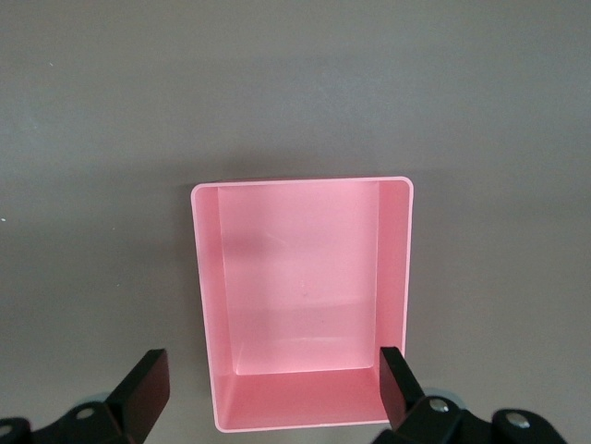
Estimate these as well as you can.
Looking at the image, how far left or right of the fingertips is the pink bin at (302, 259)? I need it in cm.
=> right: 2.1
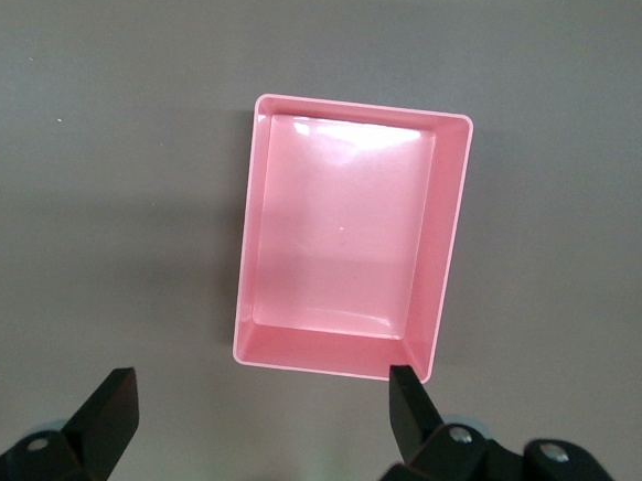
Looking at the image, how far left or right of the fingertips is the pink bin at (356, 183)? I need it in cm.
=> right: 10.3
